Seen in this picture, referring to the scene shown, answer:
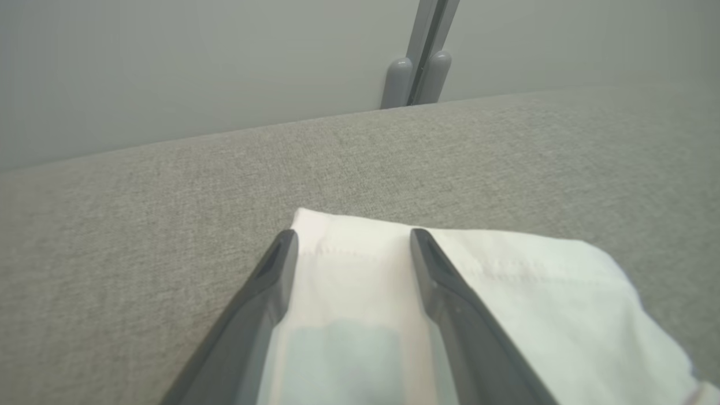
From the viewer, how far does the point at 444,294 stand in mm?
76

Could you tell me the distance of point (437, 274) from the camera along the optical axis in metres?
0.08

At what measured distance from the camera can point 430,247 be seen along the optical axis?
9.3 cm

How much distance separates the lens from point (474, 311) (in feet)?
0.23

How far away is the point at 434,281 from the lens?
0.08 meters

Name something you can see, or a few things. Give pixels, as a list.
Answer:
- white sleeve (511, 285)

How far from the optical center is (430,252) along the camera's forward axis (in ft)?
0.30

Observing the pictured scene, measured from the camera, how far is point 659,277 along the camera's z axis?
4.23 inches
